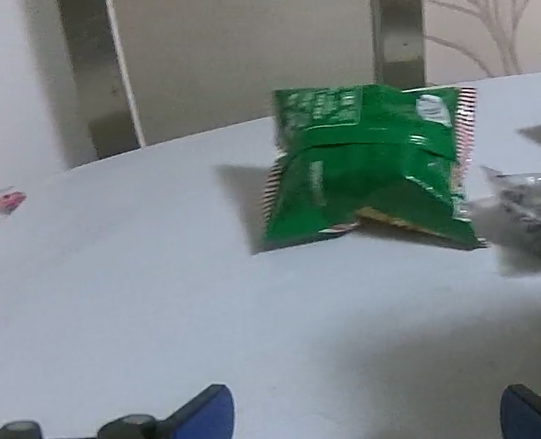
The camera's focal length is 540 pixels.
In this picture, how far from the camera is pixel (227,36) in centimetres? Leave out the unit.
54.4
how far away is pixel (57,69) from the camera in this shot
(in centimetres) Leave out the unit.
56.5
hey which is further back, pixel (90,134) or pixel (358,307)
pixel (90,134)
